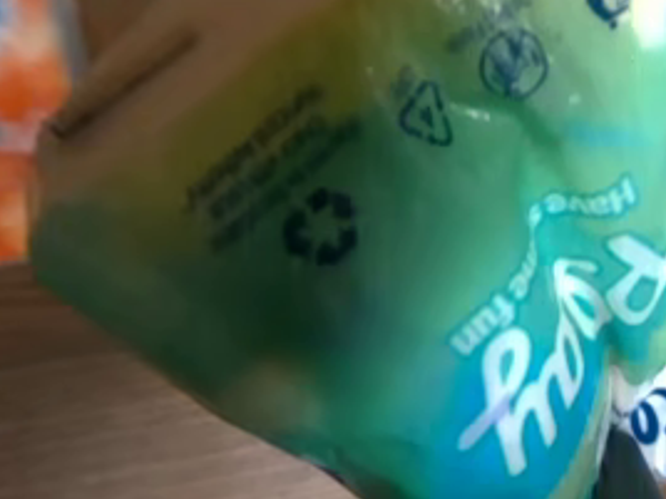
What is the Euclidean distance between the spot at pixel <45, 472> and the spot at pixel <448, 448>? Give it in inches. They're about 10 inches apart.
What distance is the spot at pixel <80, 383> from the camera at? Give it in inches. Its depth is about 11 inches.
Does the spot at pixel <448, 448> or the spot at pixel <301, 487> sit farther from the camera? The spot at pixel <301, 487> is farther.
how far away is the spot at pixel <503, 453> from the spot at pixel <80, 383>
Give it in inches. Around 9 inches, point to point.
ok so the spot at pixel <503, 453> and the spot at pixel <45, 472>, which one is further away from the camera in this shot The spot at pixel <45, 472> lies farther out.
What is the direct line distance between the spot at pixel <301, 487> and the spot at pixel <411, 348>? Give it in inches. Roughly 10 inches in a straight line.
